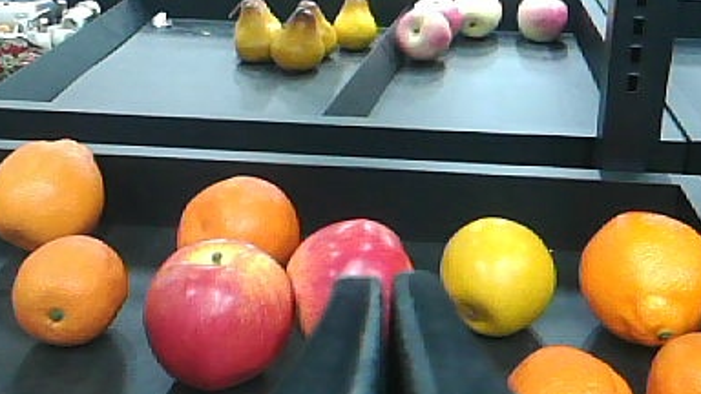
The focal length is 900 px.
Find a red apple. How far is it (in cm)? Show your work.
Position in the image: (216, 316)
Endpoints: (219, 239), (219, 389)
Size in pixels = 389 - 239 = 150 px
Physical size: about 9.5 cm
Distance = focal length * physical size / size in pixels = 900 * 9.5 / 150 = 57.0 cm
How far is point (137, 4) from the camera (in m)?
1.57
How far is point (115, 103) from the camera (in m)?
1.16
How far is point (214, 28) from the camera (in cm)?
155.6
